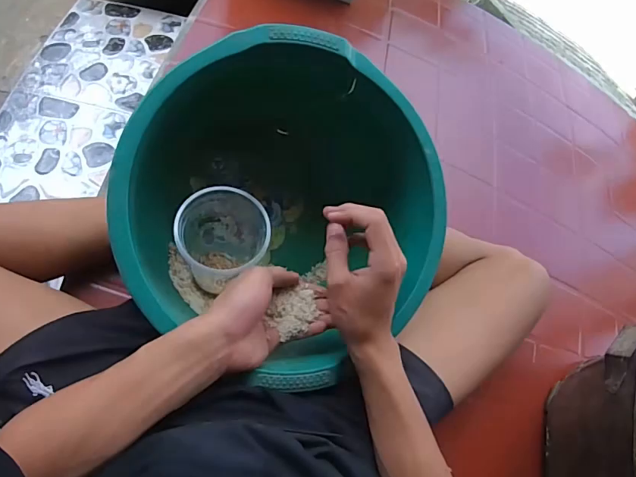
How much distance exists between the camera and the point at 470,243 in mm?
612

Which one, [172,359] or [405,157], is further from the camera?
[405,157]

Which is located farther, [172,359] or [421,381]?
[421,381]

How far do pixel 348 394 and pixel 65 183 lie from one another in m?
0.588

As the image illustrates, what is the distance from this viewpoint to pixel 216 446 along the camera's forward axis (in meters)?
0.332

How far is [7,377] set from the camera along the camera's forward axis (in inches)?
14.57

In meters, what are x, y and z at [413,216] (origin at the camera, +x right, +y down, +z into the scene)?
(0.106, -0.025, 0.512)

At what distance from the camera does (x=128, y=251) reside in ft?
1.264

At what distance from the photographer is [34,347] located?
38.9 cm

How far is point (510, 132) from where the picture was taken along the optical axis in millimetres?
897

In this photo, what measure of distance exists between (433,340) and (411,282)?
0.078m

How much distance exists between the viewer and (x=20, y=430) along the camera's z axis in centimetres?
30.4

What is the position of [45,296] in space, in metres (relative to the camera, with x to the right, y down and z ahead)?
(-0.290, 0.056, 0.436)

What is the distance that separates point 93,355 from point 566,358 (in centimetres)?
73.8

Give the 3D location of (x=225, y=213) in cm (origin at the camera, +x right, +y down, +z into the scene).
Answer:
(-11.1, -3.1, 55.9)

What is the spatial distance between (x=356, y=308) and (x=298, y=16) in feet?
2.242

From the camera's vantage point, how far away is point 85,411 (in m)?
0.321

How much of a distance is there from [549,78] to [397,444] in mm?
1009

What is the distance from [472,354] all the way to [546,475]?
310 mm

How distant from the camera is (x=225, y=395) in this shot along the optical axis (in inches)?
15.42
